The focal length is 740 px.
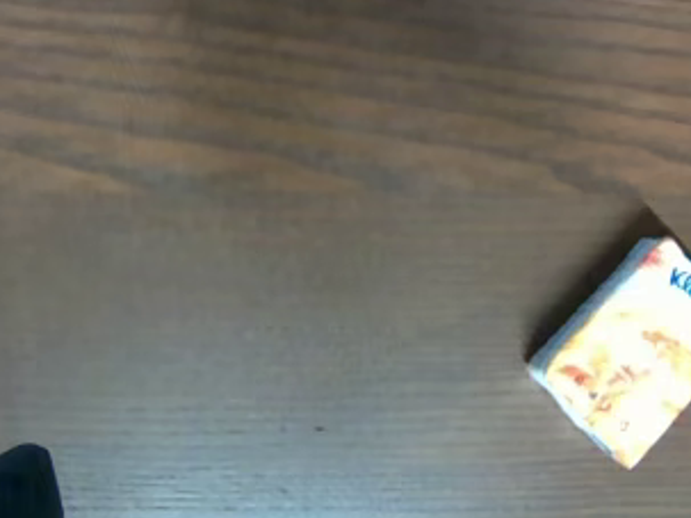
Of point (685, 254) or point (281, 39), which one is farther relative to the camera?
point (281, 39)

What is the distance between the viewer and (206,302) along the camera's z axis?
0.292 m

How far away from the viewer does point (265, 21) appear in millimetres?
298

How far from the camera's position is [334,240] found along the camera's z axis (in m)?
0.296

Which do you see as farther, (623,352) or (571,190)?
(571,190)

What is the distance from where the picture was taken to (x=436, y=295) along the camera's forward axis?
29.8cm

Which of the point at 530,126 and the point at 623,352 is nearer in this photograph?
the point at 623,352

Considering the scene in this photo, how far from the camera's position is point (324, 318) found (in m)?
0.295

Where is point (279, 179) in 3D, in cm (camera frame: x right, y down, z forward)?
(-2.5, -3.2, 29.6)

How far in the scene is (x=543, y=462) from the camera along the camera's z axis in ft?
0.977

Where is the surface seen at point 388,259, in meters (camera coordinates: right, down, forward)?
(0.018, 0.000, 0.297)

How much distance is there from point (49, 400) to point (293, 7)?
178 mm

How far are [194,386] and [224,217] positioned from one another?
6.6 cm

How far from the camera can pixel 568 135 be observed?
0.304m

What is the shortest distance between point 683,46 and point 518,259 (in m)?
0.121

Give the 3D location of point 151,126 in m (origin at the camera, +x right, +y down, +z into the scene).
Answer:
(-0.075, -0.052, 0.293)

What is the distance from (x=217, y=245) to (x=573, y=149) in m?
0.151

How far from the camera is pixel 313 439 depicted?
0.292 meters

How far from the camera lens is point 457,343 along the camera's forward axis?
0.297m

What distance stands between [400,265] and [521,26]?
0.114 meters

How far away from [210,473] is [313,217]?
10.5 centimetres
